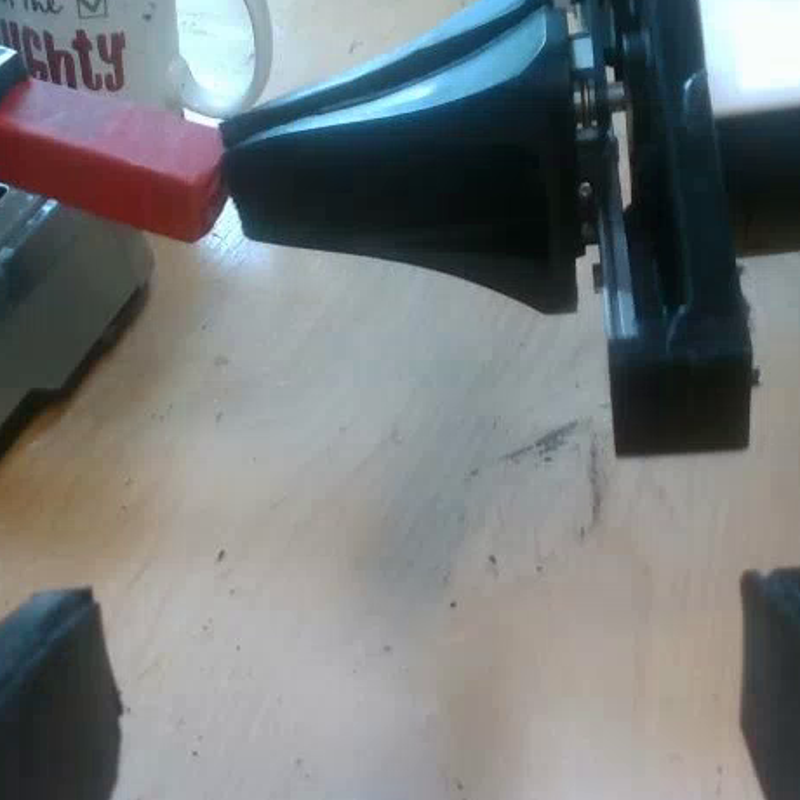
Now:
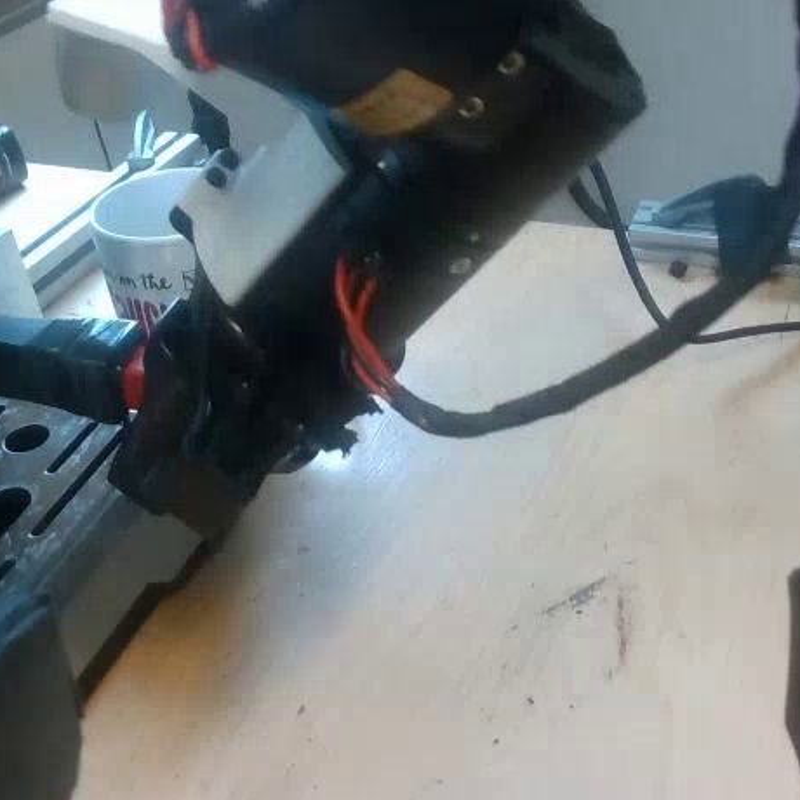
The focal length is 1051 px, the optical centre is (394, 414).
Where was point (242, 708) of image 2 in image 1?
[147, 549]
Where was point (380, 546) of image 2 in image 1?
[314, 365]
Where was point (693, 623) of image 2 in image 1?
[674, 480]
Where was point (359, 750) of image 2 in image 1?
[291, 607]
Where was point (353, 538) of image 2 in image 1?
[283, 352]
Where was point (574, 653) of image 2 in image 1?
[542, 506]
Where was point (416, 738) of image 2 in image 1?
[360, 596]
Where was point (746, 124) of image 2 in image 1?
out of view
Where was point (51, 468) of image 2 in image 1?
out of view
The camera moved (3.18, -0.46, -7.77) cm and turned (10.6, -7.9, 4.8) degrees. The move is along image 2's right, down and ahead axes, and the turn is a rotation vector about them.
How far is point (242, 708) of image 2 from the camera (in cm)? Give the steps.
In image 1: (147, 549)
Lens distortion: small
With the camera's turn undone = (147, 549) rotated by (-10.6, 7.9, -4.8) degrees = (310, 763)
Disparity in x = 310 − 242 = 68 px
Pixels from centre = 310 − 394 = -84 px
Depth = (focal length × move right − pixels from centre × move ahead) ÷ disparity = (1051 × 3.18 − (-84) × (-7.77)) ÷ 68 = (3342.18 − 652.68) ÷ 68 = 2689.5 ÷ 68 = 39.6 cm
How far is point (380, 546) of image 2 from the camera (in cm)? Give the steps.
In image 1: (314, 365)
Lens distortion: small
With the camera's turn undone = (314, 365) rotated by (-10.6, 7.9, -4.8) degrees = (464, 561)
Disparity in x = 464 − 380 = 84 px
Pixels from centre = 464 − 394 = 70 px
Depth = (focal length × move right − pixels from centre × move ahead) ÷ disparity = (1051 × 3.18 − 70 × (-7.77)) ÷ 84 = (3342.18 − (-543.9)) ÷ 84 = 3886.08 ÷ 84 = 46.3 cm
